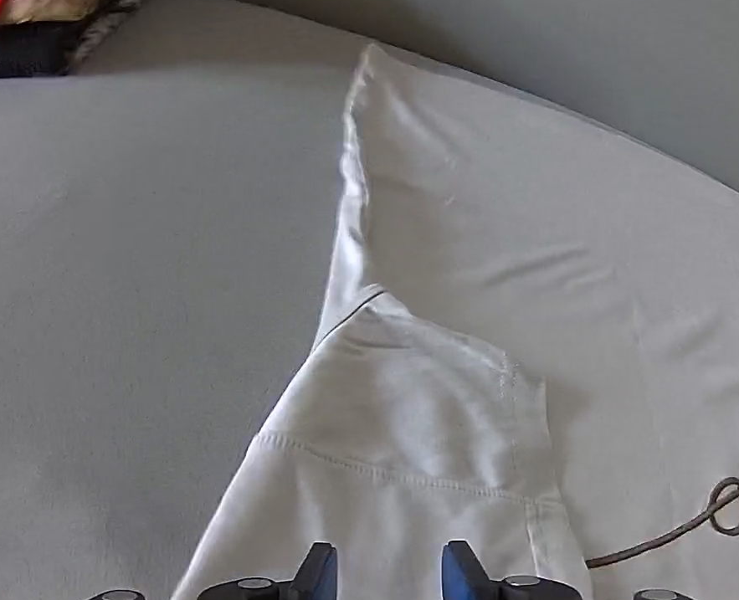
Operator: Which of pixel (262, 231) and the point located at (13, 289) is the camera farther from?
Robot: It's pixel (262, 231).
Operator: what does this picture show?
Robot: a pale garment that looks like a shirt is spread out on a grey surface, with the tips of a gripper at the bottom edge.
Operator: What's the distance to pixel (614, 485) from the camera position in cm?
Robot: Around 25.4 cm.
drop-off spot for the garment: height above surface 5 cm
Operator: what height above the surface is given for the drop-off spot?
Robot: 5 cm
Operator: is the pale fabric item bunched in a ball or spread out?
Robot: spread out, partly folded over
Operator: I want to know how far the pale shirt located at (557, 289) is from the camera. In cm, please.
Robot: Roughly 35.6 cm.
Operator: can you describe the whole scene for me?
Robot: a light-coloured garment with visible seams lies across a smooth grey surface, with part of it folded over. a thin brown cord with a loop sits at the right, and some dark and colourful items are in the top left corner. two dark gripper fingers poke in at the bottom.
Operator: Order pixel (137, 408) and pixel (212, 100) by distance to the camera: which is closest?
Robot: Pixel (137, 408) sits closer.
